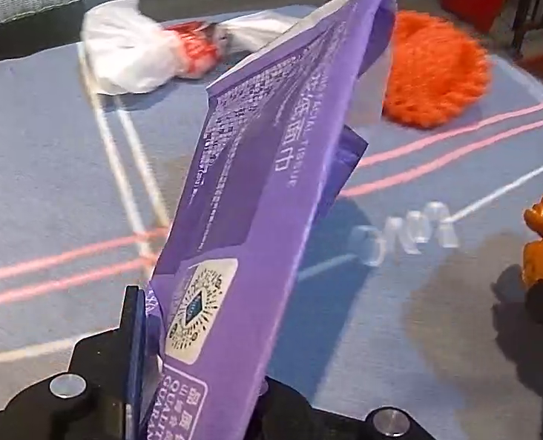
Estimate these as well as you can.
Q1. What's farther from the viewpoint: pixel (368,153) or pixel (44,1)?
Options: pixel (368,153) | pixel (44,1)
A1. pixel (44,1)

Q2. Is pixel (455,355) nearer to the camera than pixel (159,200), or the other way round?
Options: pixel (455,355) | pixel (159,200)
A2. pixel (455,355)

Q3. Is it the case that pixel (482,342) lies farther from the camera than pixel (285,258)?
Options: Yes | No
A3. Yes

